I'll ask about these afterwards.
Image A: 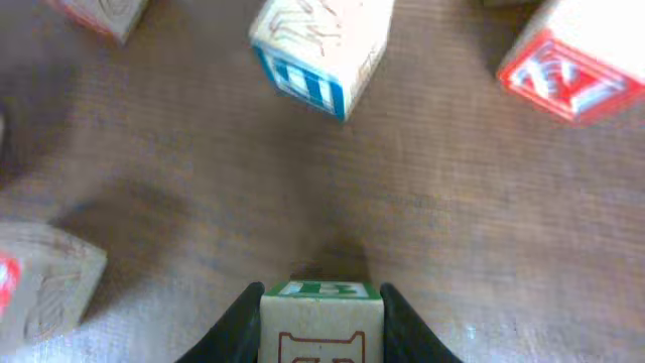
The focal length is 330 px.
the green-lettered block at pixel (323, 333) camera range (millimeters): 75
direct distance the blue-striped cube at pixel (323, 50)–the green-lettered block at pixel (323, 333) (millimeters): 70
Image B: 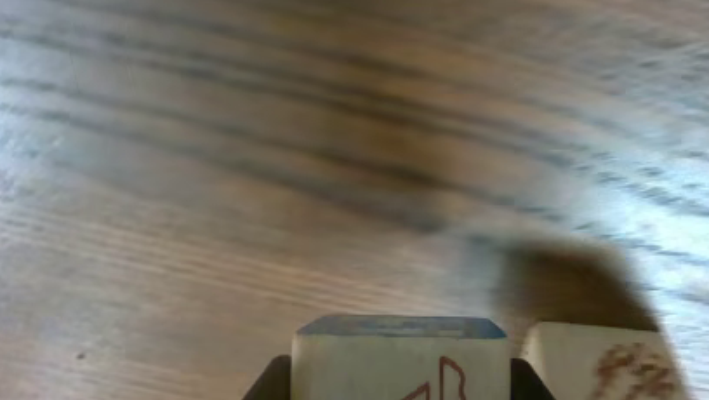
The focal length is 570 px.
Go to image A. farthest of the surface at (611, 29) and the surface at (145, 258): surface at (145, 258)
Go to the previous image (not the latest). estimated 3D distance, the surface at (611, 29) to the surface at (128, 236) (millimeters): 155
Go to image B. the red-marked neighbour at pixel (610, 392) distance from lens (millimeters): 107
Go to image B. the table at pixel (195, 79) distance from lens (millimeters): 96
